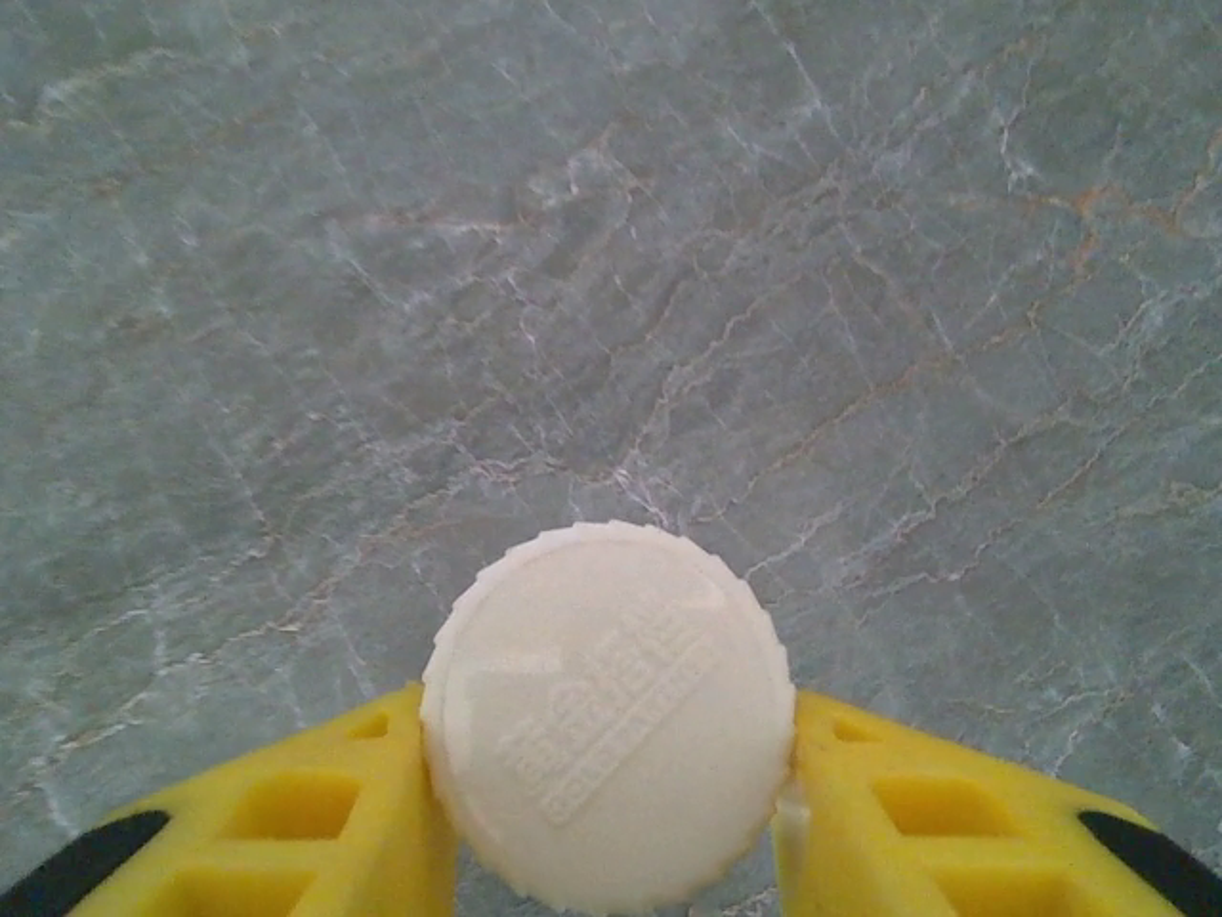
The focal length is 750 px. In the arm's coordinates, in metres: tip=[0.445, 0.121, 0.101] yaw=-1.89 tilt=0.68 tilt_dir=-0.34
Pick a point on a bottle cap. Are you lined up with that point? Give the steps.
Bottle cap: at (608, 702)
Spot straight below the gripper: (621, 733)
Offset right in the picture ≈ -0.002 m
Offset up in the picture ≈ 0.005 m
Picture right, in the arm's axes = (cos(yaw), sin(yaw)) = (cos(-1.89), sin(-1.89)) = (-0.314, -0.949)
Picture up, in the arm's axes = (-sin(yaw), cos(yaw)) = (0.949, -0.314)
Move = offset right × picture right + offset up × picture up = -0.002 × (-0.314, -0.949) + 0.005 × (0.949, -0.314) = (0.005, 0.000) m
New position = tip + move = (0.445, 0.121) + (0.005, 0.000) = (0.450, 0.121) m
Length of the move = √(0.005² + 0.000²) = 0.005 m
Lined up (within 0.02 m)? 0.005 < 0.02, so yes
